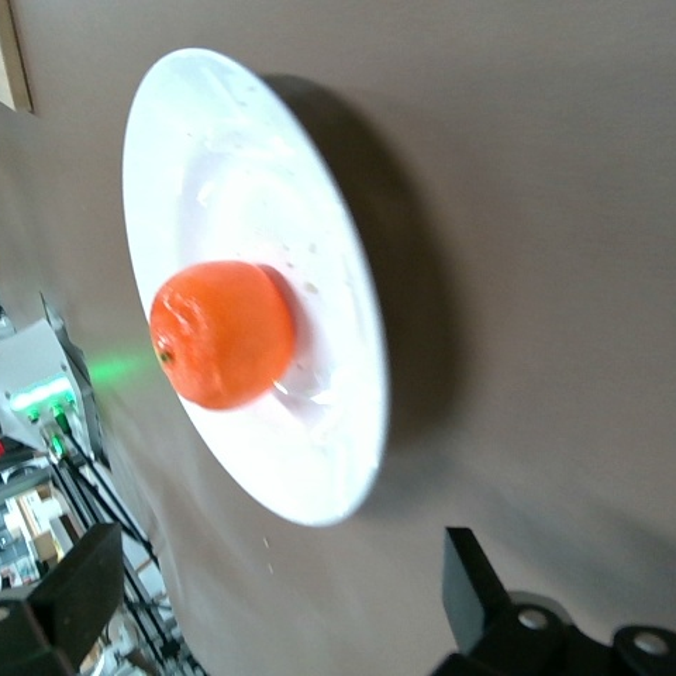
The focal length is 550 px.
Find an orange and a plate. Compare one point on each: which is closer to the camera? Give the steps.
Orange: at (221, 317), depth ~ 24.1 cm
Plate: at (227, 182), depth ~ 27.4 cm
Compare the depths: 24.1 < 27.4
Answer: orange
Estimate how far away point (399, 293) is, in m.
0.212
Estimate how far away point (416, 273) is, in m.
0.203
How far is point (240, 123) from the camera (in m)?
0.230
